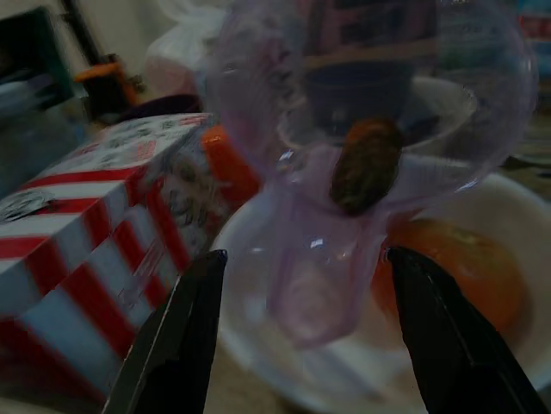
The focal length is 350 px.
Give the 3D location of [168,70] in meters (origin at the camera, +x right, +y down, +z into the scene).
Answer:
(-0.142, -0.174, 0.446)

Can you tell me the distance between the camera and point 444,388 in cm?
7.6

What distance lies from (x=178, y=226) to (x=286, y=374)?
0.12 metres

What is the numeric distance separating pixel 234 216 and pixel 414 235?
3.50 inches

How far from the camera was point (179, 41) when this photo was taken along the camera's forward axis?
1.465ft

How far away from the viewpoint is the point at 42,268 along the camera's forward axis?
0.488 ft

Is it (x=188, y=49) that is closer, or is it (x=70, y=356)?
(x=70, y=356)

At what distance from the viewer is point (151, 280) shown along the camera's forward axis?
20.7 cm

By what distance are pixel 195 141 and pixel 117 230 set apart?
0.09 metres

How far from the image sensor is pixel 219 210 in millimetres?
274

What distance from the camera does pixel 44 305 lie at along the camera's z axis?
150 millimetres

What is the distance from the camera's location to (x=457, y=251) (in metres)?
0.15

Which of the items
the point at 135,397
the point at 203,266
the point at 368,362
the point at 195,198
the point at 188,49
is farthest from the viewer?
the point at 188,49

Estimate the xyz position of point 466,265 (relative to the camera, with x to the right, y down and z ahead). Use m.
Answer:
(0.081, 0.026, 0.151)

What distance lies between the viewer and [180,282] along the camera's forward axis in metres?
0.08

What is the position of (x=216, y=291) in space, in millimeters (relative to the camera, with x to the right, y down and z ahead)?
(-17, 23, 94)

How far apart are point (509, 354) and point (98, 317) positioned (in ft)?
0.56

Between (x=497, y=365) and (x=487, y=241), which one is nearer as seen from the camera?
(x=497, y=365)

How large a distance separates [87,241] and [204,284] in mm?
114

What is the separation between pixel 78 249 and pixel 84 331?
40 millimetres

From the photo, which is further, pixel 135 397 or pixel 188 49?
pixel 188 49

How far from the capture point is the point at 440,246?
6.24 inches

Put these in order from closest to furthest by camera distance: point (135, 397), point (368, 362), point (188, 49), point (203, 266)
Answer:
point (135, 397) → point (203, 266) → point (368, 362) → point (188, 49)
